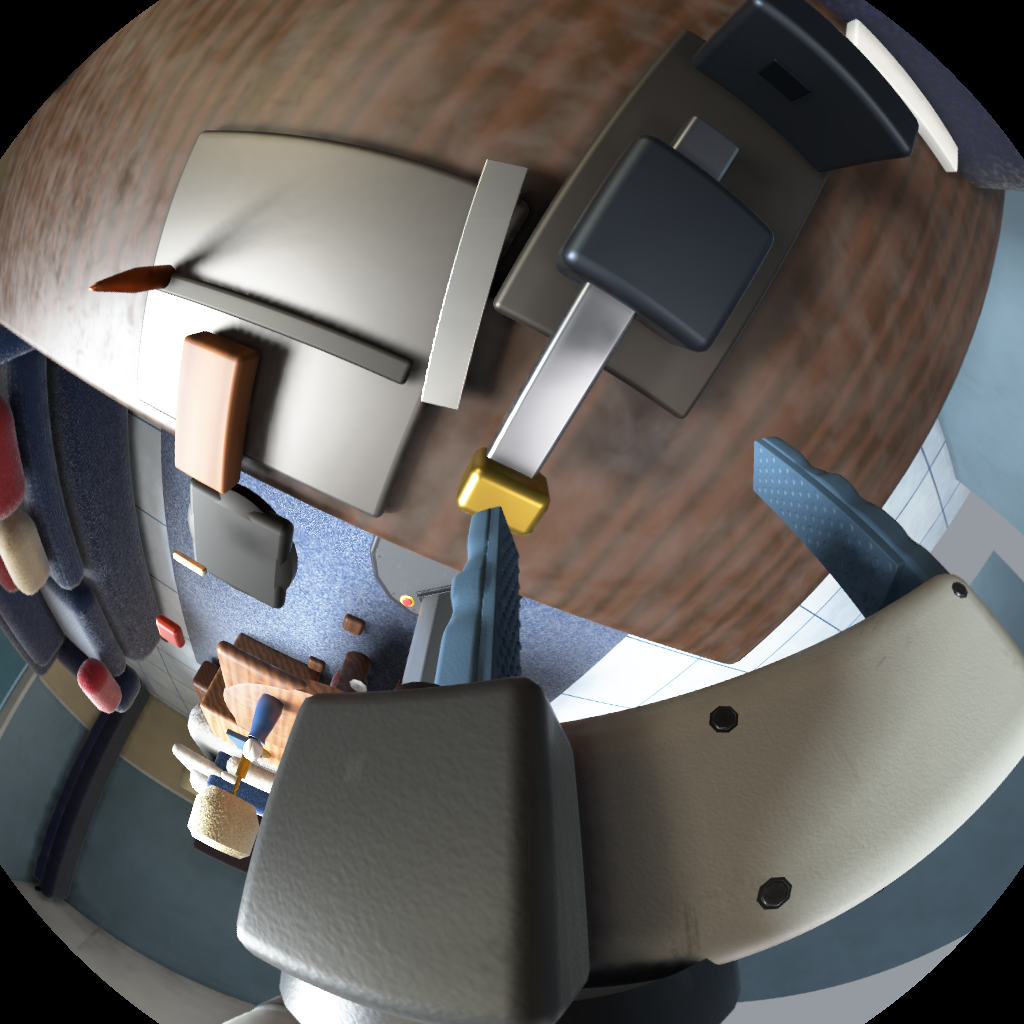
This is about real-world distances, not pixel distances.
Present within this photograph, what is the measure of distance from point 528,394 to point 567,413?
0.083ft

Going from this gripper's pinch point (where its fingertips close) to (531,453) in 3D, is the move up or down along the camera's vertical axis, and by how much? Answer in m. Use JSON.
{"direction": "up", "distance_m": 0.042}

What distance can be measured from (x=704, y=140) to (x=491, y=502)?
0.261 meters

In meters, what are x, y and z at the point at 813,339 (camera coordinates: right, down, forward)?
(0.265, -0.152, 0.229)

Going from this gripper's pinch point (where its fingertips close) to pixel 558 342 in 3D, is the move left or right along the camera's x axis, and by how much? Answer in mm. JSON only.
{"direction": "right", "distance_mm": 25}

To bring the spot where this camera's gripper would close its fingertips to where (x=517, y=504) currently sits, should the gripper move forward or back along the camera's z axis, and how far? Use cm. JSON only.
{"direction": "forward", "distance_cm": 8.6}

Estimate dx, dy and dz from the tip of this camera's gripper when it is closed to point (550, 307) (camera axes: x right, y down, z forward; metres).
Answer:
(0.024, -0.135, 0.075)

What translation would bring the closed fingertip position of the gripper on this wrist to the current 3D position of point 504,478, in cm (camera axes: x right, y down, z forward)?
(-0.4, -2.6, 8.1)

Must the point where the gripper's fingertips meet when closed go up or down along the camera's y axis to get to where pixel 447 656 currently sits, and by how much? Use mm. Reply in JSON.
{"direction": "down", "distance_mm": 26}

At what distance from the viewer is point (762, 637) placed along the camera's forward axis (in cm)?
43.0

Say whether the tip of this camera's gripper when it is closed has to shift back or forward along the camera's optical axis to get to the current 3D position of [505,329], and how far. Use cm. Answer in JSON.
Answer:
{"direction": "forward", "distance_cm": 10.8}

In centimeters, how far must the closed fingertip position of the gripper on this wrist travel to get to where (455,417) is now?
16.9

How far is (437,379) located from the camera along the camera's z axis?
24.6 cm

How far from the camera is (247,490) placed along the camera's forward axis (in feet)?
0.959

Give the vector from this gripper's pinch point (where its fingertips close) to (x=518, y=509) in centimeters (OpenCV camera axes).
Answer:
(0.4, -0.8, 8.8)

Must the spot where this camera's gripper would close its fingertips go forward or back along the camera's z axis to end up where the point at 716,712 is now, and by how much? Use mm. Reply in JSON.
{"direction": "back", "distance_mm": 96}

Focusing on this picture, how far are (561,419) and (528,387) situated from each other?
27 mm

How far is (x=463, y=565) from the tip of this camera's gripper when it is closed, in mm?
229

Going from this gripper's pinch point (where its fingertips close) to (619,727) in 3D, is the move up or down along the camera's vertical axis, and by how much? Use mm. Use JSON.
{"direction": "down", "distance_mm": 24}

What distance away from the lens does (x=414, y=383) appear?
25.1cm
